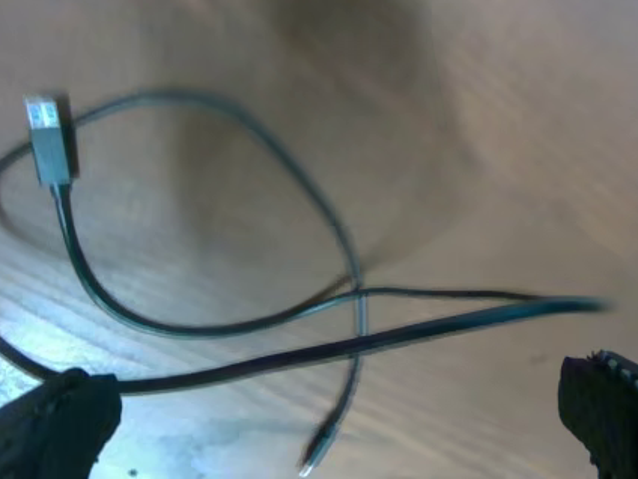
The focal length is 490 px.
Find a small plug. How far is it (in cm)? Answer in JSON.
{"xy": [50, 112], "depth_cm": 23.7}
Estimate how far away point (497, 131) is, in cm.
32.3
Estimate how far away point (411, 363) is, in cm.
29.9
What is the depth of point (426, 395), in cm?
30.2
